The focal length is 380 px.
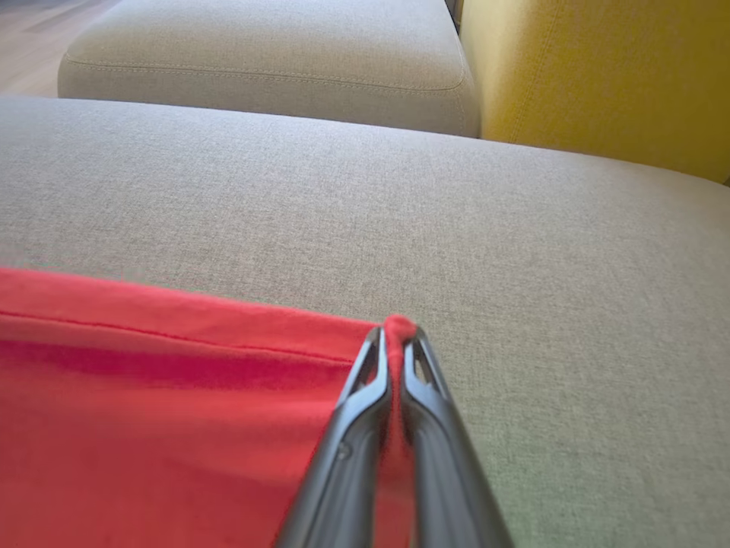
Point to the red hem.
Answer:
[400, 326]

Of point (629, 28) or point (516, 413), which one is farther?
point (629, 28)

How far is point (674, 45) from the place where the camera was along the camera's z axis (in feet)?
0.967

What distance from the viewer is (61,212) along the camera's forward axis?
213 mm

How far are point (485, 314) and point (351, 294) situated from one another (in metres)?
0.068

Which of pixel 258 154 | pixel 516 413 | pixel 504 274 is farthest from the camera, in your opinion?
pixel 258 154

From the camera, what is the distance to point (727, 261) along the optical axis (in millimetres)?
226

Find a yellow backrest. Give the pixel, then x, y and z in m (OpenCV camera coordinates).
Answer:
[647, 69], at (0.251, -0.182, 0.314)

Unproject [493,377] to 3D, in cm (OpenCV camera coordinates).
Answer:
(5.7, 4.6, 16.5)

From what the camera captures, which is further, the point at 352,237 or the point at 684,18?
the point at 684,18

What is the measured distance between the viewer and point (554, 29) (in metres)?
0.325

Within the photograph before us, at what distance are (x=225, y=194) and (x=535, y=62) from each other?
0.314 m

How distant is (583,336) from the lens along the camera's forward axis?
0.183m

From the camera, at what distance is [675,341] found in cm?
18.3

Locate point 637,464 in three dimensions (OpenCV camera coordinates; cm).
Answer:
(10.9, 7.7, 14.3)

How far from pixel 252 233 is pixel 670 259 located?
0.838ft

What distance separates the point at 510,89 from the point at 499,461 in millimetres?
365

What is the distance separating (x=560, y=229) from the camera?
23.5cm

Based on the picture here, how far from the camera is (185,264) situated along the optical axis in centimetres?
19.3
